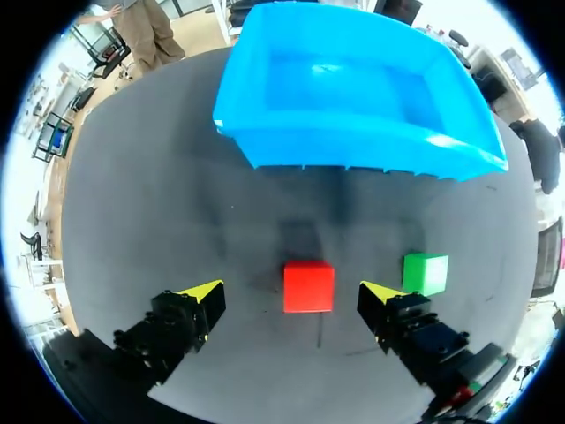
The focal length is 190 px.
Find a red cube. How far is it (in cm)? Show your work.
Location: (309, 287)
Edge pixels: (283, 287), (334, 287)
Apparent span = 334 - 283 = 51 px
Physical span ~ 3.1 cm
Depth = focal length * physical span / apparent span = 190 * 3.1 / 51 = 11.5 cm
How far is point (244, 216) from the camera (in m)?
0.137
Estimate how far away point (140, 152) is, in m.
0.145
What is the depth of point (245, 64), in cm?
7.7
